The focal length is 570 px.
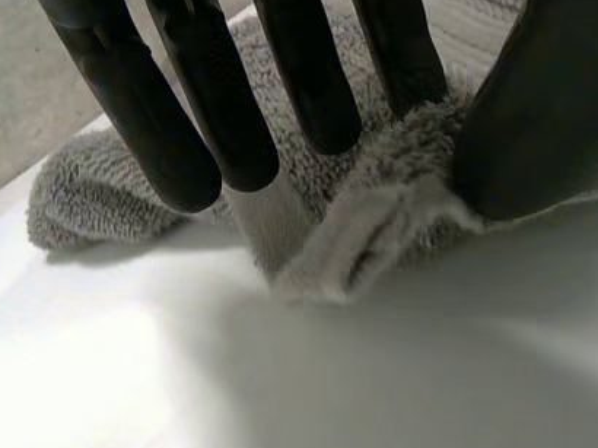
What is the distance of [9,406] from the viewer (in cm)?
19.2

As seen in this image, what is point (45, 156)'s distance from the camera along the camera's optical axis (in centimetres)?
62.0

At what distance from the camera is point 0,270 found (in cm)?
32.7

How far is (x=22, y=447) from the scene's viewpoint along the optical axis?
6.66 inches

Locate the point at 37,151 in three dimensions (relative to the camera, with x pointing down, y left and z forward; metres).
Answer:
(-0.076, 0.270, 0.616)

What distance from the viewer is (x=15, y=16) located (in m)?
0.584

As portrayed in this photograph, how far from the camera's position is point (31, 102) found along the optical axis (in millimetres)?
606

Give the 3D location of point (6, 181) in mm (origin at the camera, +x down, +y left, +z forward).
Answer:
(-43, 295, 605)

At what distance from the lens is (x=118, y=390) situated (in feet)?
0.545

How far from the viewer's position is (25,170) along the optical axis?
61.2 centimetres

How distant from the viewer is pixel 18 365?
0.212 meters

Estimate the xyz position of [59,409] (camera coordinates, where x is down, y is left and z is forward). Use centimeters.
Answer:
(5.4, 6.9, 17.4)
